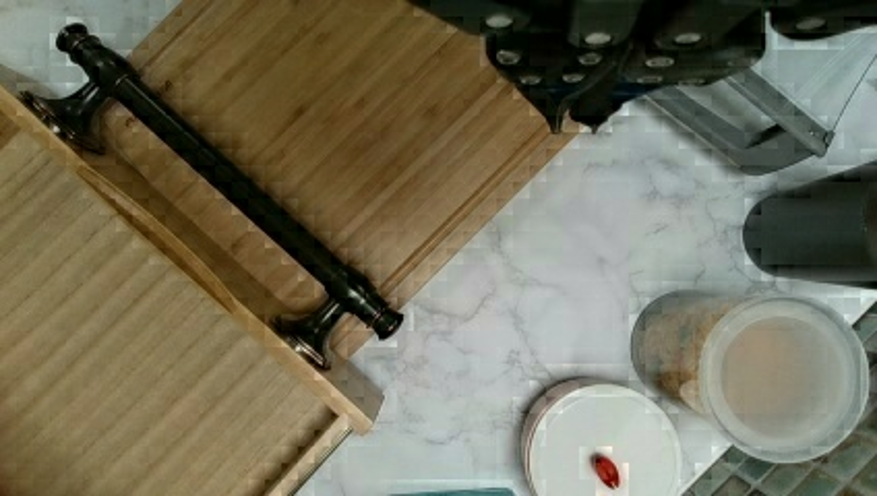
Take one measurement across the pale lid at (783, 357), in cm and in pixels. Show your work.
Physical span ~ 9.7 cm
Endpoints: (783, 296), (783, 461)
Span in the image = 461 - 296 = 165 px
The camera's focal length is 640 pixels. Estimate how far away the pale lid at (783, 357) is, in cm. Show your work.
Depth = focal length * physical span / span in the image = 640 * 9.7 / 165 = 37.6 cm
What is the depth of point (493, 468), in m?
0.536
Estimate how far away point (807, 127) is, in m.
0.485
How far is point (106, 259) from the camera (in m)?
0.501
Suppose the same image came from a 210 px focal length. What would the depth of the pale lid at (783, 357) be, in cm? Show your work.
Depth = focal length * physical span / span in the image = 210 * 9.7 / 165 = 12.3 cm
